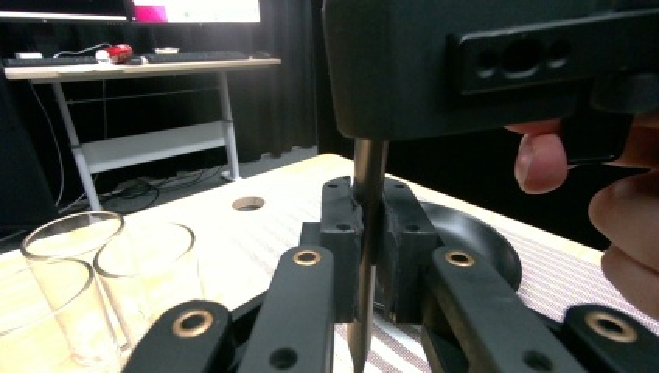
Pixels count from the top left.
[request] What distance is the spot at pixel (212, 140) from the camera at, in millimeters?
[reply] 1941 millimeters.
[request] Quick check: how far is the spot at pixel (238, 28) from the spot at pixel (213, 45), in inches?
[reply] 7.8 inches.
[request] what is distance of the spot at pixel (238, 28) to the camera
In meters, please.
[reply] 2.048 meters.
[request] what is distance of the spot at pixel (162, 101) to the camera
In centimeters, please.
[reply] 186.2 centimeters.
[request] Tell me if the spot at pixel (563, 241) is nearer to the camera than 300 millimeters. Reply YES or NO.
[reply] NO.
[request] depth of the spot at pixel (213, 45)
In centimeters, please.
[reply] 197.4 centimeters.
